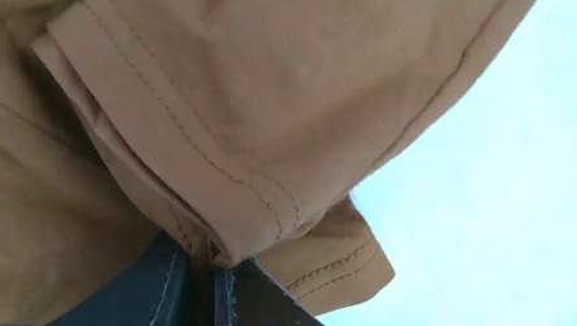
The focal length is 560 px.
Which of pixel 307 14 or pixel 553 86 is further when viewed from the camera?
pixel 553 86

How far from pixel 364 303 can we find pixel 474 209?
44 millimetres

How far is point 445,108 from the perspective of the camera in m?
0.146

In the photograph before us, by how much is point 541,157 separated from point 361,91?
0.230 feet

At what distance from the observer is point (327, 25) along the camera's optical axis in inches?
5.09

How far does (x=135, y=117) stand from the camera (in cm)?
11.5

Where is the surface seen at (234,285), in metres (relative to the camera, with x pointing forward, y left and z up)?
(0.094, 0.009, -0.021)

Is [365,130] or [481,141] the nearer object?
[365,130]

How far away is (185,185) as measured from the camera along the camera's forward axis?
0.395 feet

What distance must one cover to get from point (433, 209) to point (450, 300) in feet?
0.113

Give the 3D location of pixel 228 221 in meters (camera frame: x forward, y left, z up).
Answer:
(0.125, 0.014, -0.013)

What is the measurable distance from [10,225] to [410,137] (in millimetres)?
100

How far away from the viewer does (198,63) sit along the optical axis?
11.9 cm

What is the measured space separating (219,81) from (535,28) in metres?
0.092

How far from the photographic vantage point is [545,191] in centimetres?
17.9

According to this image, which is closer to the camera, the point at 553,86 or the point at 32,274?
the point at 32,274

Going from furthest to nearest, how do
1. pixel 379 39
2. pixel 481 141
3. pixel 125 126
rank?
pixel 481 141, pixel 379 39, pixel 125 126

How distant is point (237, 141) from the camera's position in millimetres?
126

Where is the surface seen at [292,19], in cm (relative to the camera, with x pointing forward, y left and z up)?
(12.6, -0.1, 3.2)

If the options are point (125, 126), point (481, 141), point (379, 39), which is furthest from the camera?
point (481, 141)

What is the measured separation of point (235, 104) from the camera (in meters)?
0.124

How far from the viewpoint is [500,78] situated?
0.527 ft
